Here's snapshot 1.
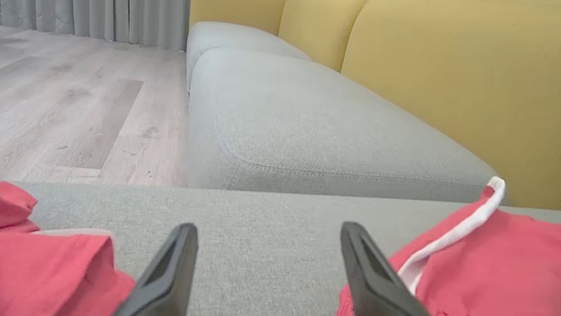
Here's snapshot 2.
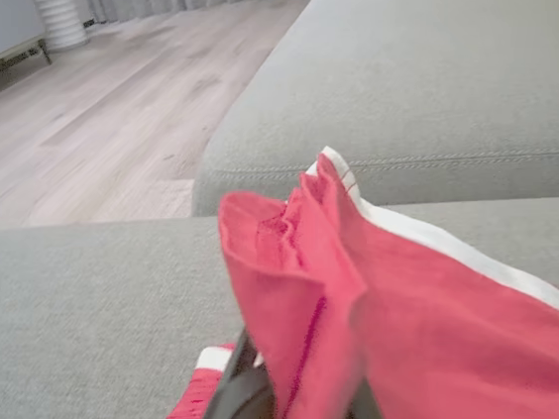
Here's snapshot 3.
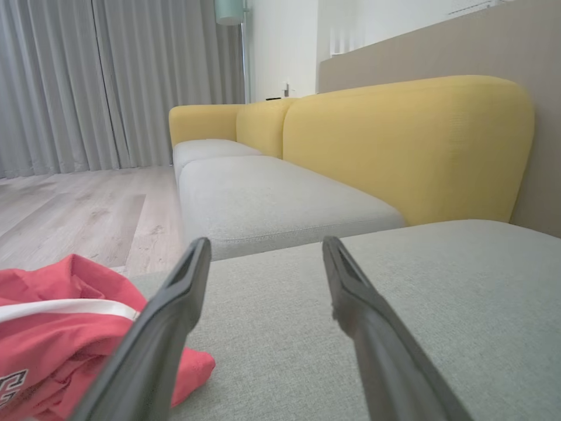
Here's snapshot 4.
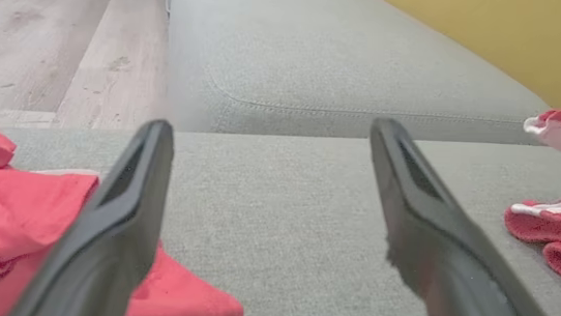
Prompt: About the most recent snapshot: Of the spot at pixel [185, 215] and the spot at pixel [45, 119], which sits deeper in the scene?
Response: Between the spot at pixel [185, 215] and the spot at pixel [45, 119], the more distant from the lens is the spot at pixel [45, 119].

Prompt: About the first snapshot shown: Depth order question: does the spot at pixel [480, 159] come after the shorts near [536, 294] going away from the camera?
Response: Yep.

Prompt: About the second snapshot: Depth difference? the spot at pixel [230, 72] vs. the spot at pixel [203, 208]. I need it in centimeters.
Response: Along the optical axis, the spot at pixel [230, 72] lies beyond the spot at pixel [203, 208] by 151.5 cm.

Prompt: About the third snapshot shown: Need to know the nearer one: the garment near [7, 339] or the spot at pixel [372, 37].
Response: Of the garment near [7, 339] and the spot at pixel [372, 37], the one in front from the camera's view is the garment near [7, 339].

